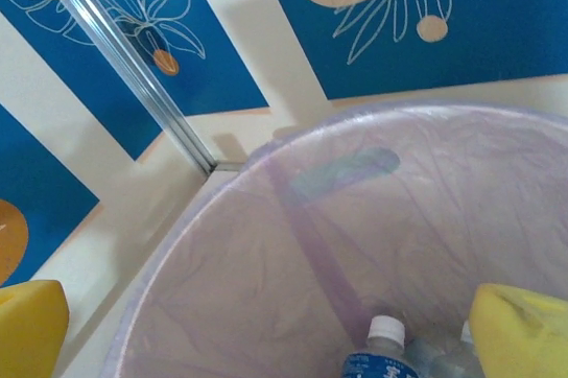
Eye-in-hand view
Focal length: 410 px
- Which direction, right or left, would the white cap at (386,327) travel in this view if relocated to the gripper's other side?
- left
- If only the right half of the picture were kept, would the part of the bin at (396,207) be cropped out?
- no
- Which vertical edge of the frame is the closest one to the white-capped bottle at (377,377), left or right?
- right
